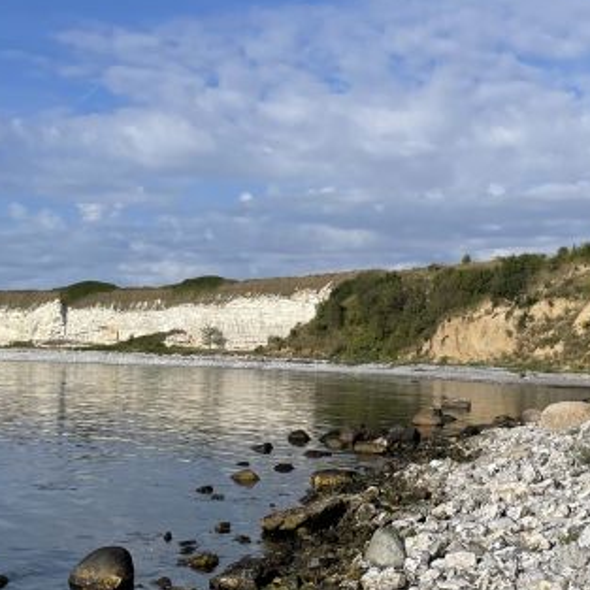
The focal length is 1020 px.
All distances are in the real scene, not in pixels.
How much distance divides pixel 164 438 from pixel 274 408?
12.9 m

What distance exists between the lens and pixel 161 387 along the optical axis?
6172 centimetres

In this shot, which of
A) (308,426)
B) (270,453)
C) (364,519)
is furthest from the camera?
(308,426)

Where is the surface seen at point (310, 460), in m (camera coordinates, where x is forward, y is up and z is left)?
(30.92, -5.04, -0.44)

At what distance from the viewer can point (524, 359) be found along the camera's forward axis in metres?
80.7

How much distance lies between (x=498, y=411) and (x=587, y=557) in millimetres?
32754

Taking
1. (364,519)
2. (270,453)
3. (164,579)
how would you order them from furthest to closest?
(270,453), (364,519), (164,579)

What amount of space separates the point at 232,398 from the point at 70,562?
35164mm

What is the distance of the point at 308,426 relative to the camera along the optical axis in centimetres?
3956

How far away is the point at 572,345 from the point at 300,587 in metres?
65.3

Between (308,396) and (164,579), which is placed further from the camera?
(308,396)

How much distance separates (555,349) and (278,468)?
54267 mm

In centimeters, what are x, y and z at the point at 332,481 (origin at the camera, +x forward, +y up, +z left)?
(2581, -473, -94)

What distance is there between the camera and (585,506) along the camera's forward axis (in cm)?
1518

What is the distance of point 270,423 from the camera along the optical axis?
135ft

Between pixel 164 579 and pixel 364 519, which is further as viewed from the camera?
pixel 364 519

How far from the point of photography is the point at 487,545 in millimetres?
14687

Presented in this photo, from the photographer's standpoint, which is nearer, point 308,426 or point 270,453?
point 270,453

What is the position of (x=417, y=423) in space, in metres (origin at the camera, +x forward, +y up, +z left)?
(38.81, -4.86, -4.61)

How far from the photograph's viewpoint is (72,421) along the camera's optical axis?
1636 inches

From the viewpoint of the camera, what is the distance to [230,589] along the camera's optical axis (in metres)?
16.1

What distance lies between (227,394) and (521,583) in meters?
44.0

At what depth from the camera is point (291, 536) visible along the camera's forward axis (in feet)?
66.1
